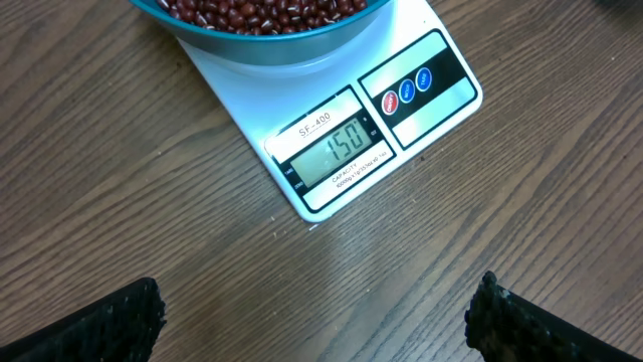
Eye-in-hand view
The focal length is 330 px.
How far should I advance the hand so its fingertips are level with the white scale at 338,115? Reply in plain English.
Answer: Ignoring sideways offset, the white scale is ahead of the fingertips along the approach axis by 14 centimetres.
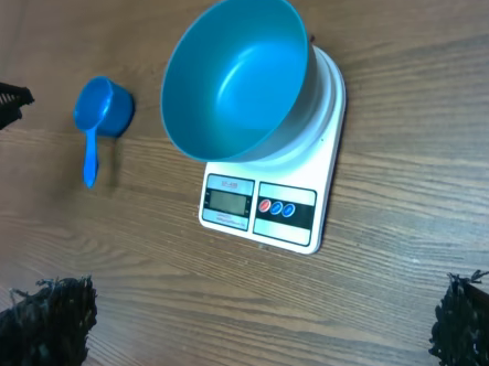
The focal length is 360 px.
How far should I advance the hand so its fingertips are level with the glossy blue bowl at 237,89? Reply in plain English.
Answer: Ignoring sideways offset, the glossy blue bowl at 237,89 is ahead of the fingertips along the approach axis by 33 centimetres.
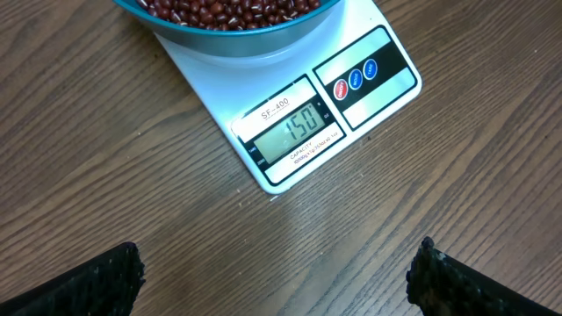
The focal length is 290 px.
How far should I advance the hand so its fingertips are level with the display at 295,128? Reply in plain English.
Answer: Ignoring sideways offset, the display at 295,128 is ahead of the fingertips along the approach axis by 13 centimetres.
